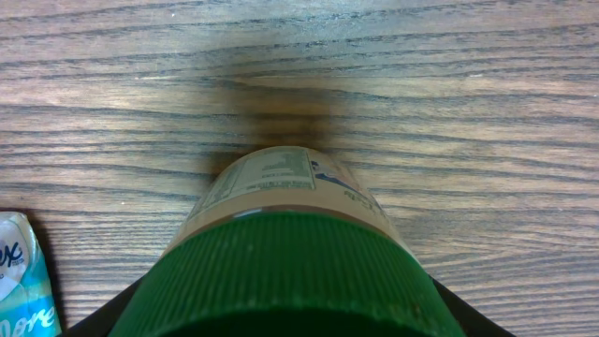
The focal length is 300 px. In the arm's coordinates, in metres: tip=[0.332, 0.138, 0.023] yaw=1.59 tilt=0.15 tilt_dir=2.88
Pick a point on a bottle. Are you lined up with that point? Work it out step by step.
Bottle: at (284, 267)
Going straight down, the gripper lands at: (293, 230)
Gap right in the image ~ -0.003 m
Gap up in the image ~ 0.028 m, after correcting for the viewing angle (in raw pixels, the point is below the landing spot)
Image right, in the arm's axes = (cos(yaw), sin(yaw)) = (cos(1.59), sin(1.59)) = (-0.019, 1.000)
Image up, in the arm's axes = (-sin(yaw), cos(yaw)) = (-1.000, -0.019)
Move = gap right * image right + gap up * image up = -0.003 * (-0.019, 1.000) + 0.028 * (-1.000, -0.019) = (-0.028, -0.004) m
New position = tip + move = (0.332, 0.138) + (-0.028, -0.004) = (0.304, 0.134) m
Length of the move = sqrt((-0.028)**2 + (-0.004)**2) = 0.028 m
Lined up (within 0.02 m)? 0.028 >= 0.02, so no
